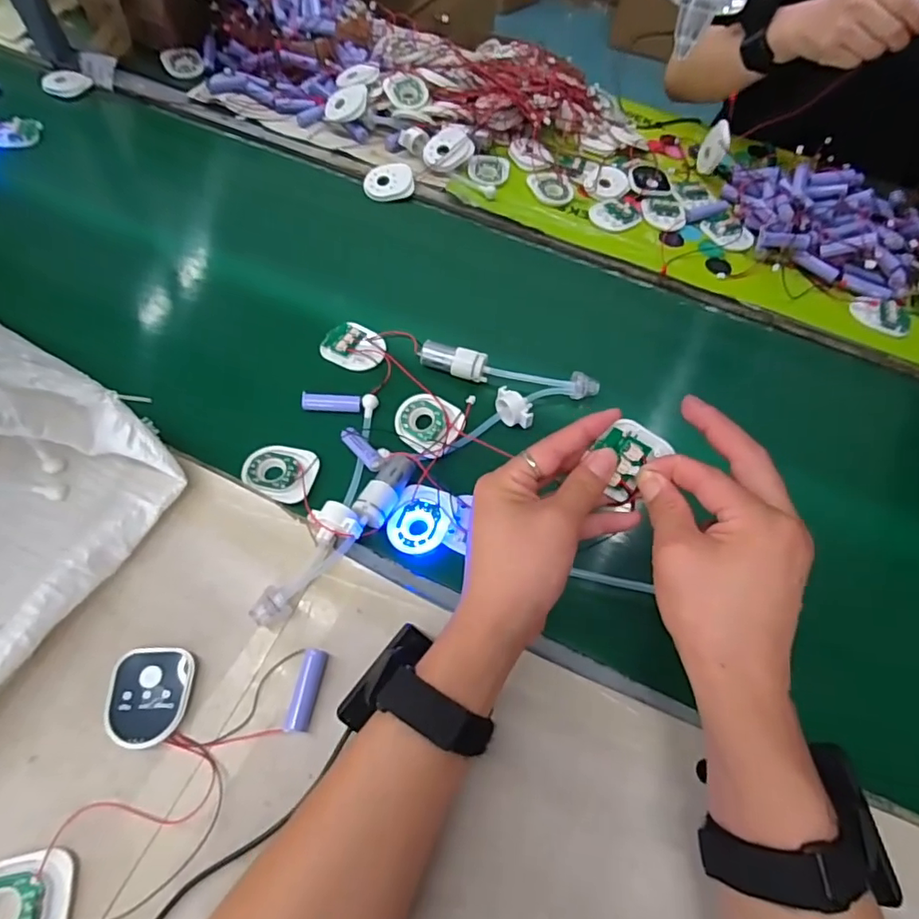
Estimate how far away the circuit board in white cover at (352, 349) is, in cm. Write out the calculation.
Endpoints: (327, 334), (382, 362)
True size: about 5.8 cm
Apparent size = sqrt((382 - 327)^2 + (362 - 334)^2) = 62 px
Focal length: about 550 px
Depth = focal length * true size / apparent size = 550 * 5.8 / 62 = 51.5 cm
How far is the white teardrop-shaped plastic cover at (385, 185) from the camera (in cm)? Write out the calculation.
Endpoints: (362, 184), (415, 184)
True size: about 6.2 cm
Apparent size = 415 - 362 = 53 px
Depth = focal length * true size / apparent size = 550 * 6.2 / 53 = 64.3 cm
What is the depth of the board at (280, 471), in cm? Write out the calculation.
Endpoints: (240, 475), (317, 475)
True size: about 6.1 cm
Apparent size = 317 - 240 = 77 px
Depth = focal length * true size / apparent size = 550 * 6.1 / 77 = 43.6 cm
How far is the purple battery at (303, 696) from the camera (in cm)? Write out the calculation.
Endpoints: (317, 649), (294, 732)
True size: about 5.6 cm
Apparent size = sqrt((317 - 294)^2 + (732 - 649)^2) = 86 px
Depth = focal length * true size / apparent size = 550 * 5.6 / 86 = 35.8 cm
